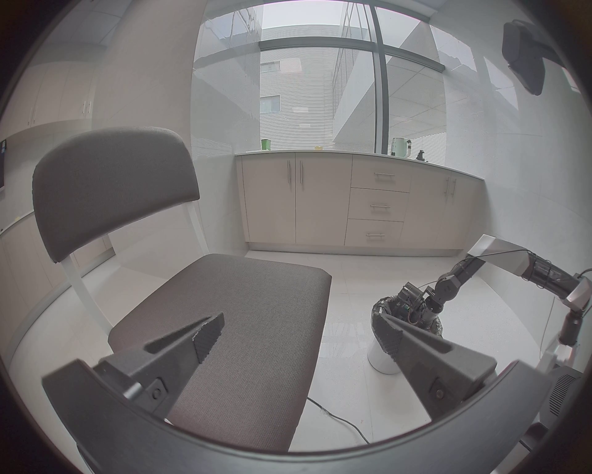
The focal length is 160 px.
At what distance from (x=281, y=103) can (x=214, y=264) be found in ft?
5.90

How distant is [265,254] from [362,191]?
888 millimetres

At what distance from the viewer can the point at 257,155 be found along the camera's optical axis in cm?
98.7

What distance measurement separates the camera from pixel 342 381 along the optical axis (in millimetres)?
454

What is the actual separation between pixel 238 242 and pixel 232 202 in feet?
0.98

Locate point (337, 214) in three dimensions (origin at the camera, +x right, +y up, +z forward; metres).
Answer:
(0.300, 0.165, 1.107)

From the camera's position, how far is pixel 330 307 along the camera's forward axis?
0.81 metres

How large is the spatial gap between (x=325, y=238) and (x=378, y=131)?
114.5cm

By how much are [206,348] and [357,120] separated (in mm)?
1840

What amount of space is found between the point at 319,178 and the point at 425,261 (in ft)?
3.76

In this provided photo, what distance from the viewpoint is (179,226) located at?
2.342 ft

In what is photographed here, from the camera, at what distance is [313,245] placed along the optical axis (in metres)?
1.23

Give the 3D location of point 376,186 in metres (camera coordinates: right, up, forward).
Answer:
(0.555, 0.347, 0.991)

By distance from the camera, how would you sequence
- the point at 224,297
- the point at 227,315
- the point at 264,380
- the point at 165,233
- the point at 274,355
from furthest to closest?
the point at 165,233 > the point at 224,297 > the point at 227,315 > the point at 274,355 > the point at 264,380

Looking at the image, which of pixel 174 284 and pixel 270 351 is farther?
pixel 174 284

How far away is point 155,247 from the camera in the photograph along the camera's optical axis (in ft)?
2.50

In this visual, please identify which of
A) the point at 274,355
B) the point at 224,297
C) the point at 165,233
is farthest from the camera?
the point at 165,233

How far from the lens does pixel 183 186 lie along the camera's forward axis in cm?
34.8

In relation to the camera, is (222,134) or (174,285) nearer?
(174,285)

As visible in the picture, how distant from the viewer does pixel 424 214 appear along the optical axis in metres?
1.02

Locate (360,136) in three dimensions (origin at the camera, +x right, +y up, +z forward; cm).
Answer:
(65.8, 101.7, 137.7)

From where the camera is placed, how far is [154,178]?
0.27m

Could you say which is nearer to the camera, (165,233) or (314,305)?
(314,305)
